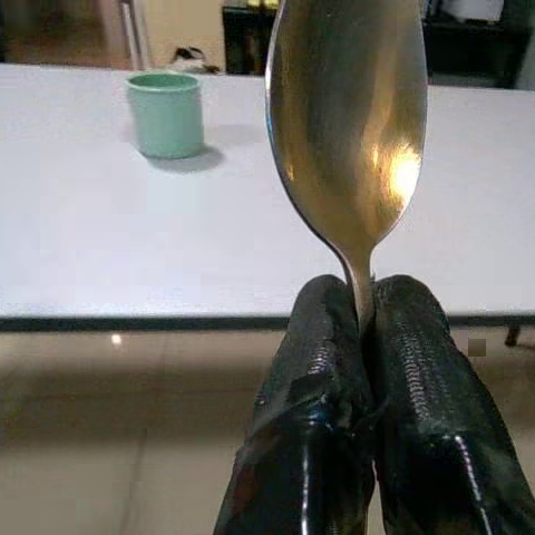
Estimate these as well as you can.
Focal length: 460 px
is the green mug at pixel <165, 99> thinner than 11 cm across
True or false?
True
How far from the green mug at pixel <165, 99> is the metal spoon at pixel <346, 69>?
~42.6 cm
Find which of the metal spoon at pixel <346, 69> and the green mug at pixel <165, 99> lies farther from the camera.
The green mug
